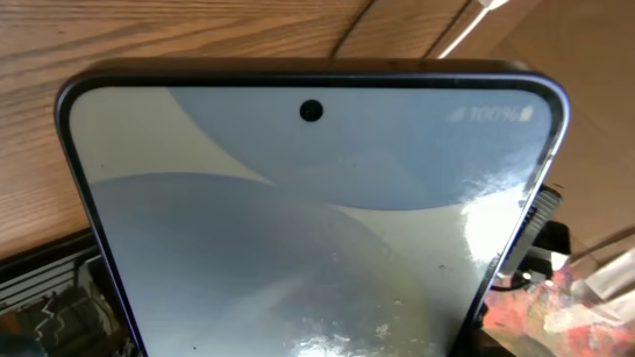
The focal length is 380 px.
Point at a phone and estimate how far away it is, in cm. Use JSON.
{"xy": [308, 187], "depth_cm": 6.5}
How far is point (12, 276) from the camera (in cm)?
29.9
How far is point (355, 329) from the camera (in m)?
0.087
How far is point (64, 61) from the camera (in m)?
0.189
